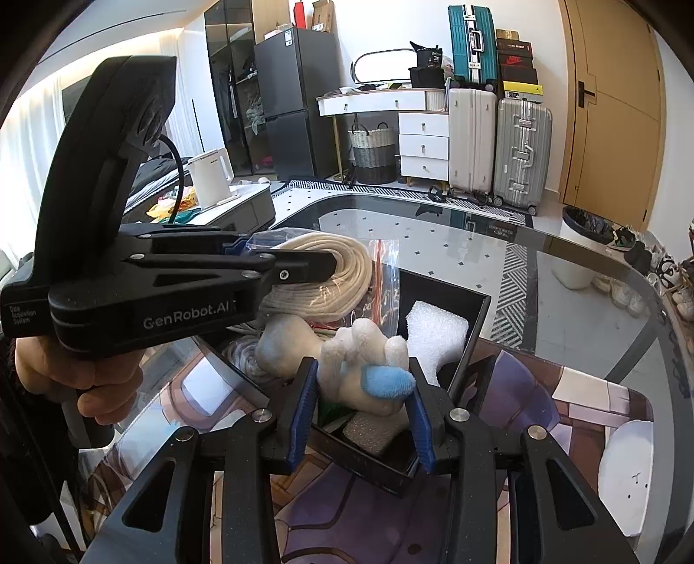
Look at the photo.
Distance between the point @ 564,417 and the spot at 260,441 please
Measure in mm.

212

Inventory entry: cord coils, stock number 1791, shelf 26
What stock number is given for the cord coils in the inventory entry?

1791

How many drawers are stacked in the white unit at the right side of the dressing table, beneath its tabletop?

Three drawers.

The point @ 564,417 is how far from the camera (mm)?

148

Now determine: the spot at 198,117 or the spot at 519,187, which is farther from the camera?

spot at 198,117

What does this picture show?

Hand-held grippers are being used over a black box of small items, including a coiled cord in a plastic bag and a soft plush object, on a glass table in a home.

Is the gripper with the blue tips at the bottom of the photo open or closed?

It is partly open, with the plush object between its tips.

